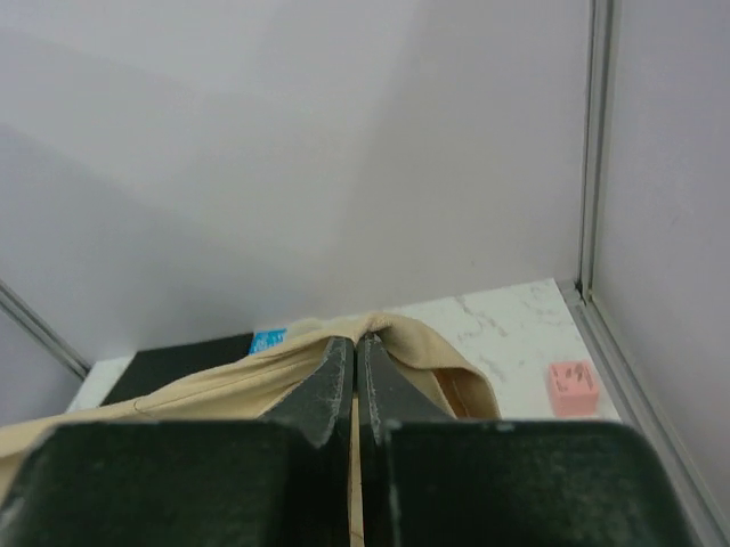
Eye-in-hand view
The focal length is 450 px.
dist the point at <209, 318> to the point at <220, 283> in cm?

11.6 centimetres.

Which is farther out, the point at <727, 333> or the point at <220, 283>?

The point at <220, 283>.

What's the spatial distance between the point at <64, 337> and the point at <727, 333> in cm?

125.5 centimetres.

Where along the depth axis is the point at <64, 337>, counting from the camera in cm?

105.5 centimetres.

How much distance separates the camera from the point at <180, 119> in cm?

71.7 centimetres.

The point at <568, 133> or the point at <335, 263>: which one is farther away from the camera?

The point at <335, 263>.

